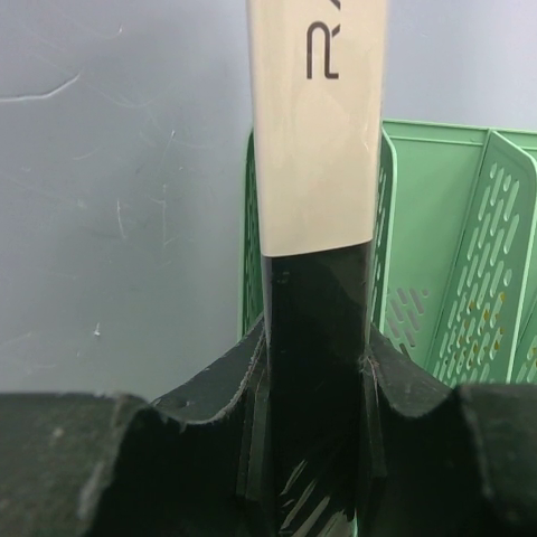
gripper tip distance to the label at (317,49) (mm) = 95
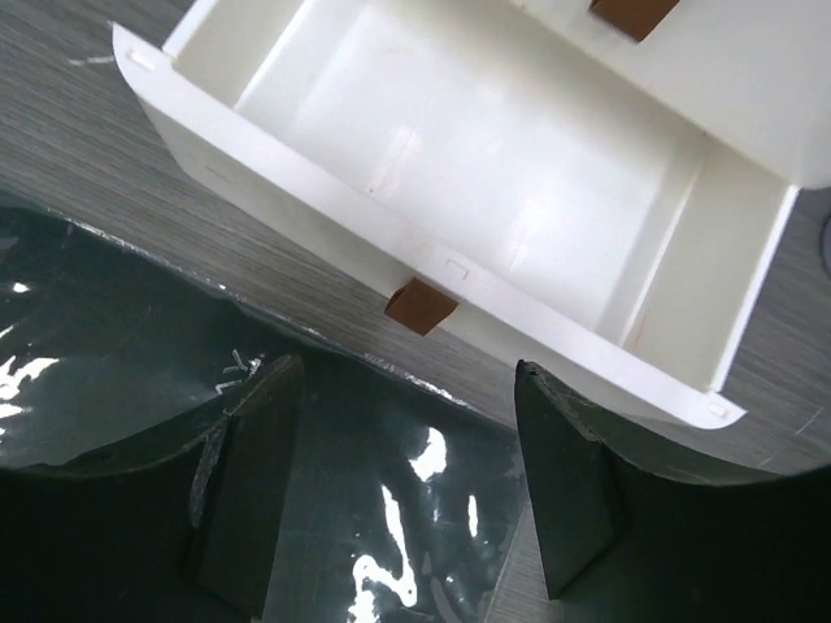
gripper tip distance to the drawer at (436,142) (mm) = 151
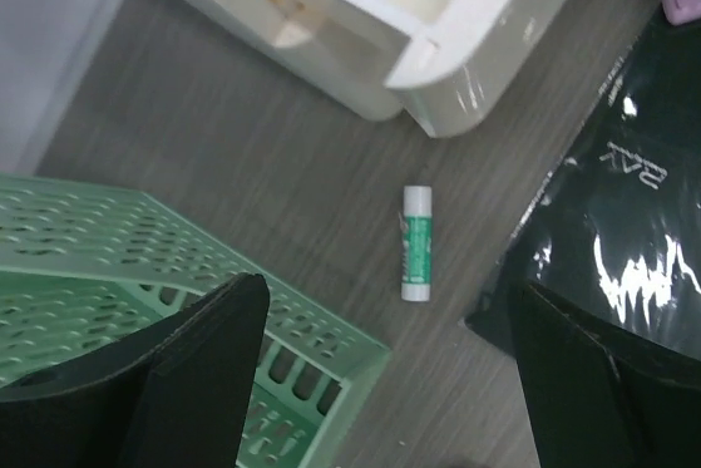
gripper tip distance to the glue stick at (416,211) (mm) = 198
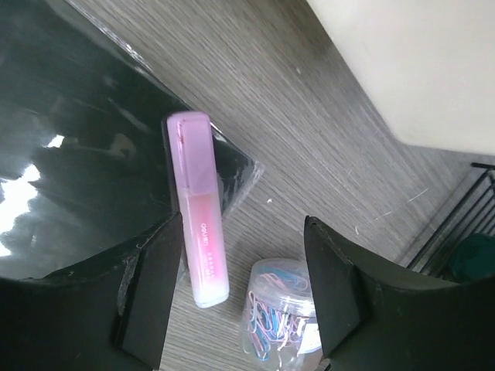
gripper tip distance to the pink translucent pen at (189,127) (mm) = 58
